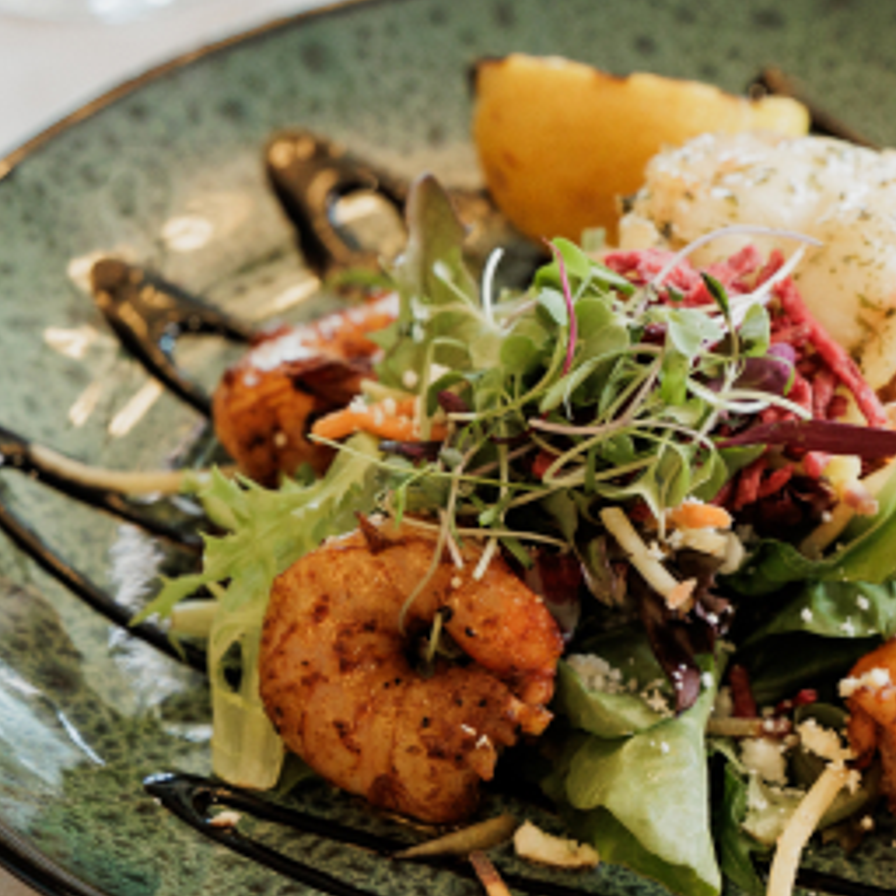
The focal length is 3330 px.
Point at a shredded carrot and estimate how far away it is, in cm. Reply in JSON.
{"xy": [379, 425], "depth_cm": 56.0}
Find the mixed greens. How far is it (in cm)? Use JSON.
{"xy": [677, 526], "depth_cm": 53.3}
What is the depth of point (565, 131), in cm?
62.9
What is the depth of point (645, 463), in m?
0.535
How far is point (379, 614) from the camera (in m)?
0.524
